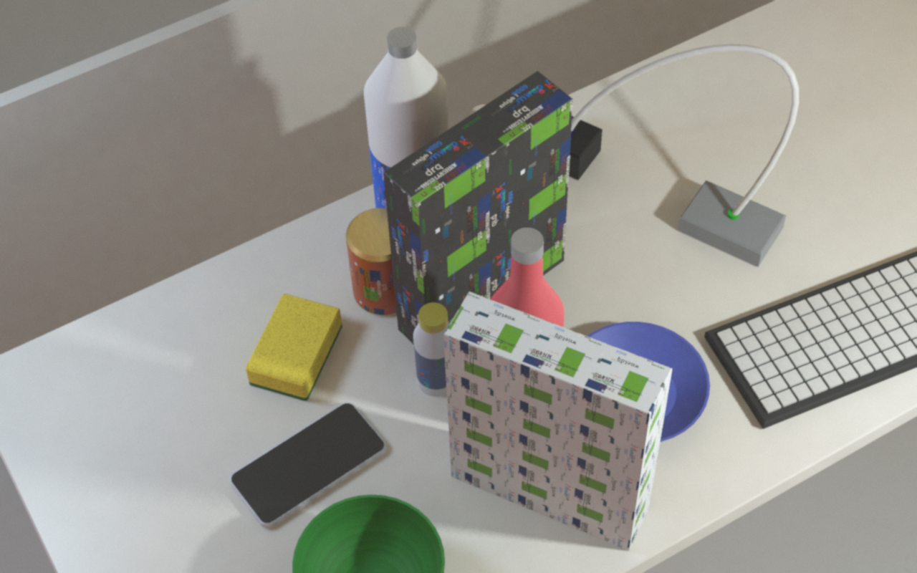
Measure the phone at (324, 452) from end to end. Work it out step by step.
Real span ~ 15.6 cm
Edges: (246, 504), (369, 423)
Span in the image = sqrt((369 - 246)**2 + (504 - 423)**2) = 147 px
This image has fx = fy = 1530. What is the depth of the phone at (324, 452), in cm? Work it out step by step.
Distance = focal length * real span / span in the image = 1530 * 15.6 / 147 = 162.4 cm
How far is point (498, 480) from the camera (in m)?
1.57
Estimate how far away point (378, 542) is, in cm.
155.5
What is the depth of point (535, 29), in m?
2.20
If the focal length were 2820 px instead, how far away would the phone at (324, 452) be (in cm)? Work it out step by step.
Distance = focal length * real span / span in the image = 2820 * 15.6 / 147 = 299.3 cm
